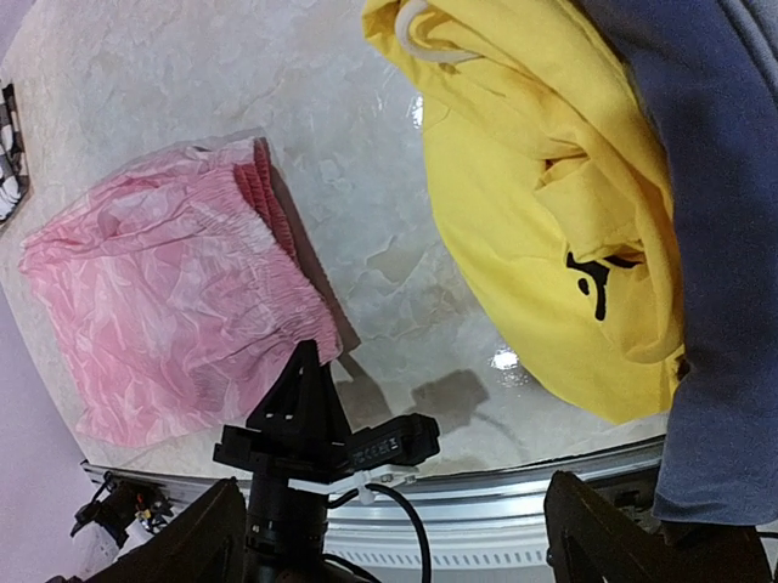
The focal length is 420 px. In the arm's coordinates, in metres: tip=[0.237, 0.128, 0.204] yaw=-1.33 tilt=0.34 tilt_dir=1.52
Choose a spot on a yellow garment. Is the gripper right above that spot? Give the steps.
Yellow garment: at (517, 199)
Going straight down, the gripper lands at: (489, 275)
Gap right in the picture: about 0.018 m
Gap up in the picture: about 0.062 m
Picture right, in the arm's axes = (cos(yaw), sin(yaw)) = (cos(-1.33), sin(-1.33)) = (0.238, -0.971)
Picture up, in the arm's axes = (-sin(yaw), cos(yaw)) = (0.971, 0.238)
Move = gap right * picture right + gap up * picture up = 0.018 * (0.238, -0.971) + 0.062 * (0.971, 0.238) = (0.064, -0.003) m
New position = tip + move = (0.237, 0.128) + (0.064, -0.003) = (0.301, 0.125) m
Length of the move = sqrt(0.064^2 + (-0.003)^2) = 0.064 m
Lined up (within 0.02 m)? 0.064 >= 0.02, so no
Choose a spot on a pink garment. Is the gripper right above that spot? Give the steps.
Pink garment: at (176, 300)
Going straight down, the gripper lands at: (489, 275)
Gap right in the picture: about -0.271 m
Gap up in the picture: about -0.038 m
Picture right, in the arm's axes = (cos(yaw), sin(yaw)) = (cos(-1.33), sin(-1.33)) = (0.238, -0.971)
Picture up, in the arm's axes = (-sin(yaw), cos(yaw)) = (0.971, 0.238)
Move = gap right * picture right + gap up * picture up = -0.271 * (0.238, -0.971) + (-0.038) * (0.971, 0.238) = (-0.101, 0.254) m
New position = tip + move = (0.237, 0.128) + (-0.101, 0.254) = (0.136, 0.382) m
Length of the move = sqrt((-0.101)^2 + 0.254^2) = 0.273 m
Lined up (within 0.02 m)? 0.273 >= 0.02, so no
